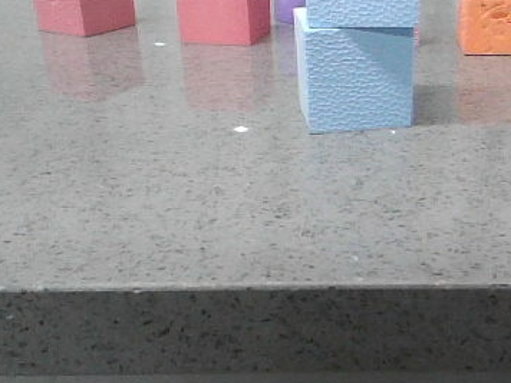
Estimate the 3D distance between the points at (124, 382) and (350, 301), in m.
0.11
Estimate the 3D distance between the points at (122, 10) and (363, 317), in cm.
48.3
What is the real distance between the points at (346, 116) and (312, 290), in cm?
15.7
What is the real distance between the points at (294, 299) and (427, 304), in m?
0.05
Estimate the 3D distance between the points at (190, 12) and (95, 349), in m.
0.37
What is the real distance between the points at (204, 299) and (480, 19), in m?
0.35
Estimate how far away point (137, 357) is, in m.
0.27
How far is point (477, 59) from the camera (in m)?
0.55
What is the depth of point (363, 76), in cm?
38.6
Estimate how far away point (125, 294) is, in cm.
25.6
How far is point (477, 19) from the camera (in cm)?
53.4
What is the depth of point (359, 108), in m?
0.39
